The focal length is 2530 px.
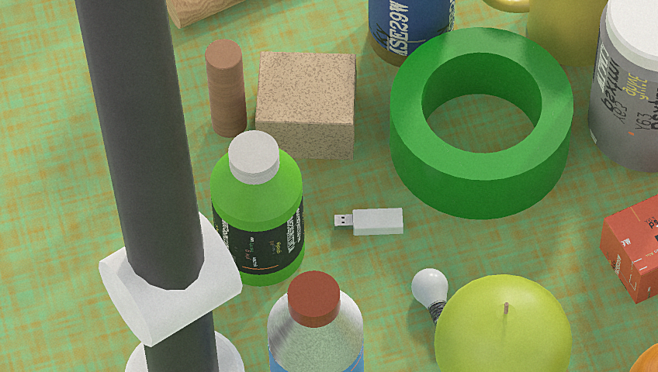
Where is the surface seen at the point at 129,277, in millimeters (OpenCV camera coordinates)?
(-109, 50, 1376)

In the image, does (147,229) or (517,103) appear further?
(517,103)

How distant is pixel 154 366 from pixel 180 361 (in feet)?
0.08

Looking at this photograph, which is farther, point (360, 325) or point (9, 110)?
point (9, 110)

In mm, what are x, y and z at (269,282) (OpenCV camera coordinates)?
(-37, 60, 1575)

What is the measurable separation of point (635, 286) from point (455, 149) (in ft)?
0.46

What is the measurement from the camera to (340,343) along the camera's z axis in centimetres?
144.6

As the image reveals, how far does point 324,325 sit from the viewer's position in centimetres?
143.3

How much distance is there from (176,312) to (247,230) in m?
0.15

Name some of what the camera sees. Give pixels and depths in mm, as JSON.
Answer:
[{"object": "box", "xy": [308, 103], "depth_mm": 1598}, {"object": "bottle", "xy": [259, 208], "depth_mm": 1507}]

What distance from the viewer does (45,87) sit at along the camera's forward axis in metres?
1.66

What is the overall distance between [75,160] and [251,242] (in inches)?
6.30

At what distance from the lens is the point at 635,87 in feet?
5.04

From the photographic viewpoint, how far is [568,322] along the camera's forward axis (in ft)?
4.94

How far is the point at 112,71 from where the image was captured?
1212 millimetres

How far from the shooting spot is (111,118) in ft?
4.10

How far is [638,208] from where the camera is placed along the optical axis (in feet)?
5.12

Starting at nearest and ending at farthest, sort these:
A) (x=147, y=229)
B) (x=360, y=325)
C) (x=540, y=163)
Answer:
(x=147, y=229), (x=360, y=325), (x=540, y=163)
